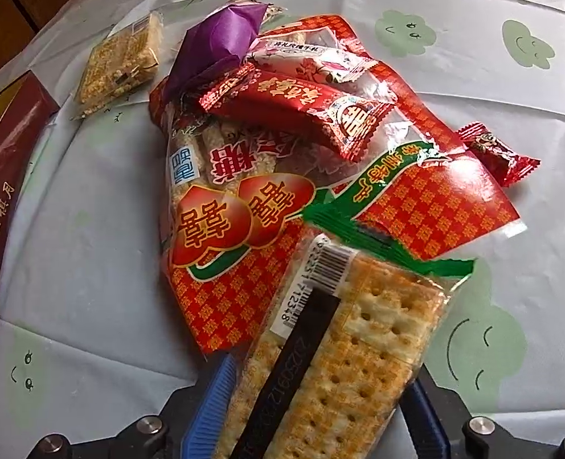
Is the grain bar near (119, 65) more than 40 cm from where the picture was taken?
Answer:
no
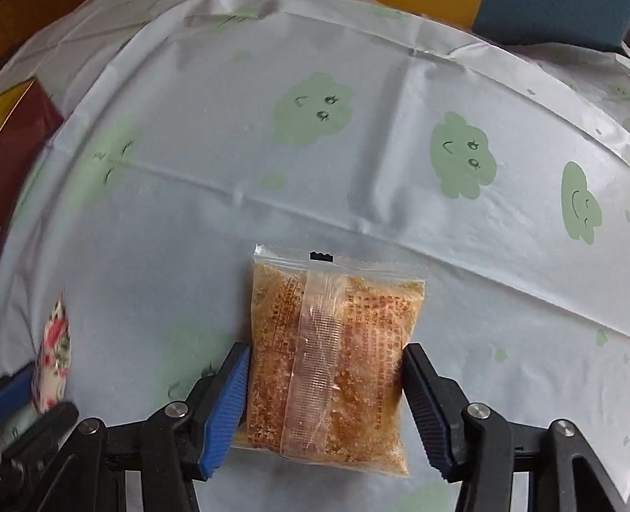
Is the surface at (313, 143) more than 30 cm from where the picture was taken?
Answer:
no
